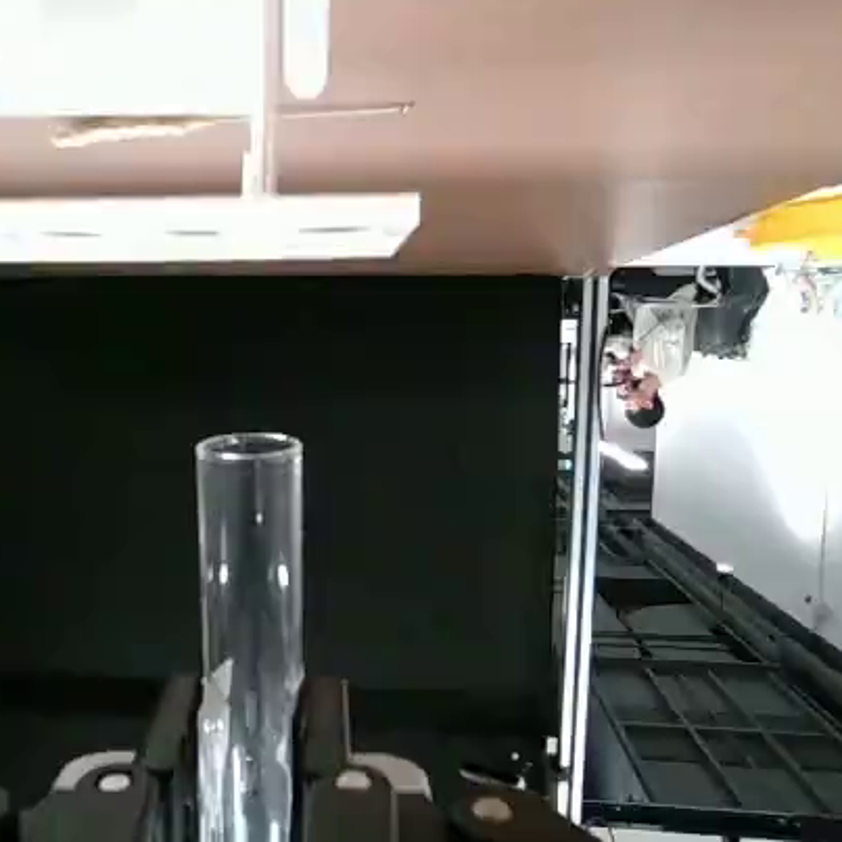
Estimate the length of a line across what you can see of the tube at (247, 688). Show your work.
Physical size ~ 1.7 cm
Opposite edges: (205, 688), (299, 688)
Apparent size = 299 - 205 = 94 px
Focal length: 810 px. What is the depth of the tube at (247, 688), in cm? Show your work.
Depth = focal length * physical size / apparent size = 810 * 1.7 / 94 = 14.6 cm
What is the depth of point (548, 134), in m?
0.47
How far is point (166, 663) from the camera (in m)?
1.48
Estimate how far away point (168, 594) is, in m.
1.46
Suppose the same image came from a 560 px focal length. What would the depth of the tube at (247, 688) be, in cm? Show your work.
Depth = focal length * physical size / apparent size = 560 * 1.7 / 94 = 10.1 cm
